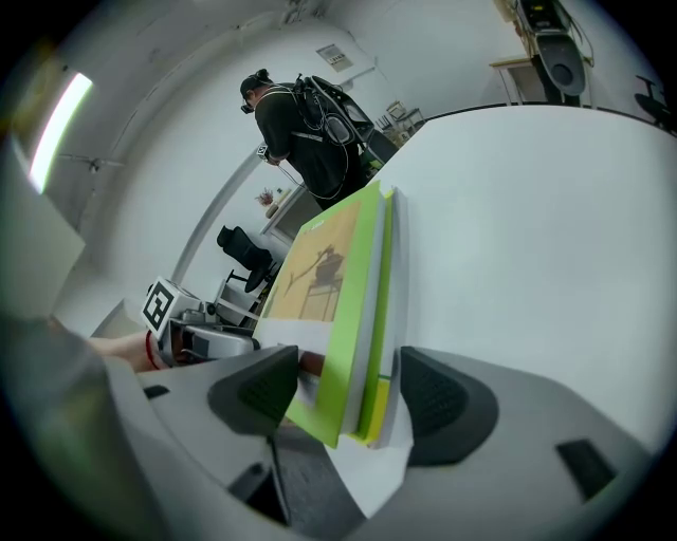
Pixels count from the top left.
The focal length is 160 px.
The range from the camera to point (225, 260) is 214.9 centimetres.
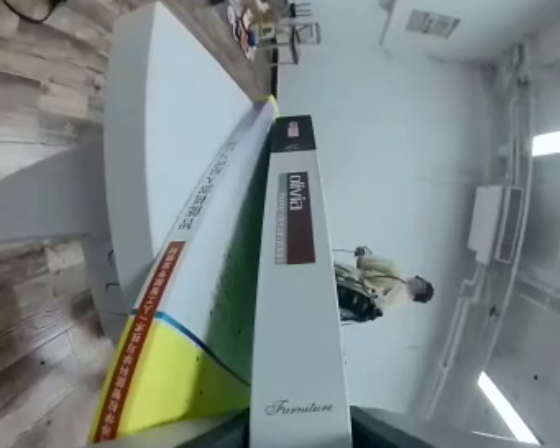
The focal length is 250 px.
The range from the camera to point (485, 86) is 289.8 centimetres.
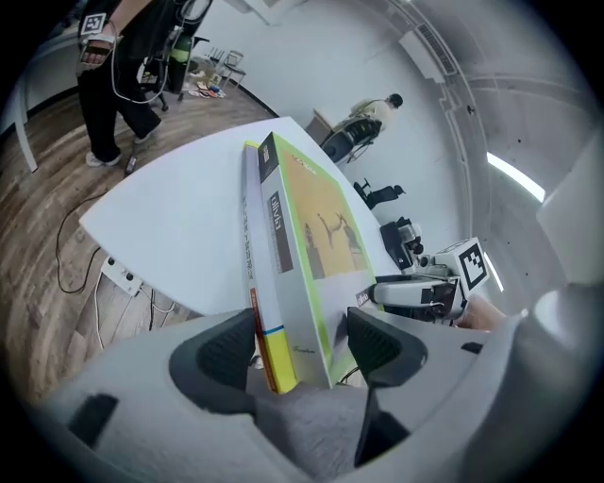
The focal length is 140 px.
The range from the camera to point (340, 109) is 223.7 centimetres.
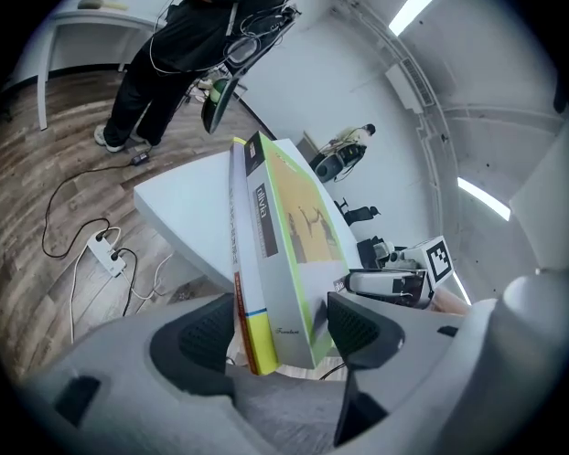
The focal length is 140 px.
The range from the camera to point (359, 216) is 276.6 centimetres.
